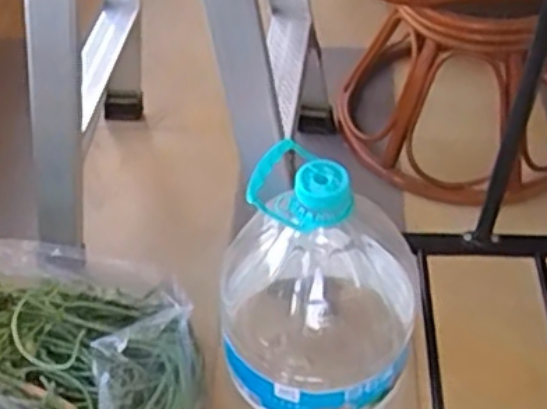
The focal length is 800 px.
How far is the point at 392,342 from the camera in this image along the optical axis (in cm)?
98.3

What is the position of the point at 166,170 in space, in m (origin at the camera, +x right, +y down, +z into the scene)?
(-0.204, -0.064, 1.516)

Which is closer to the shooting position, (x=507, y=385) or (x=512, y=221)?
(x=507, y=385)

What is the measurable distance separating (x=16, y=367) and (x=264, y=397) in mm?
341

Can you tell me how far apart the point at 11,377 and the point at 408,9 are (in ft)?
2.69

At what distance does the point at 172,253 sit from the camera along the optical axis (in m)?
1.42

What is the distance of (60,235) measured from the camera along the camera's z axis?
1190 millimetres

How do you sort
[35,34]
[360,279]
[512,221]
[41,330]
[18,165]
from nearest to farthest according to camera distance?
[360,279]
[35,34]
[41,330]
[512,221]
[18,165]

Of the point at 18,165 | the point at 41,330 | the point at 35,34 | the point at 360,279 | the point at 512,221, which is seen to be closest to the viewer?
the point at 360,279

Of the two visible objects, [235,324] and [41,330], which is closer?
[235,324]

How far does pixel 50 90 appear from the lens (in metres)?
1.06

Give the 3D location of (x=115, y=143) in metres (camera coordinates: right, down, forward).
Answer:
(-0.304, -0.118, 1.523)

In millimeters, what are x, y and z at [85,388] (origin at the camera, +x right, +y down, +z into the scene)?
(-244, 238, 1048)

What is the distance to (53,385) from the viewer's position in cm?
105.0

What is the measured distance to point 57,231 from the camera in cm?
119.2

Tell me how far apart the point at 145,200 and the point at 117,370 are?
0.48 meters

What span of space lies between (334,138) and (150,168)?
13.99 inches

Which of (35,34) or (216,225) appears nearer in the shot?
(35,34)

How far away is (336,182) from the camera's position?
855 millimetres

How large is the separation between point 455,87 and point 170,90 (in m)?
0.65

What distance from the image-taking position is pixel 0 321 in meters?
1.13

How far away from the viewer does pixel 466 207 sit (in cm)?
137.4

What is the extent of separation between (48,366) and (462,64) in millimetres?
927
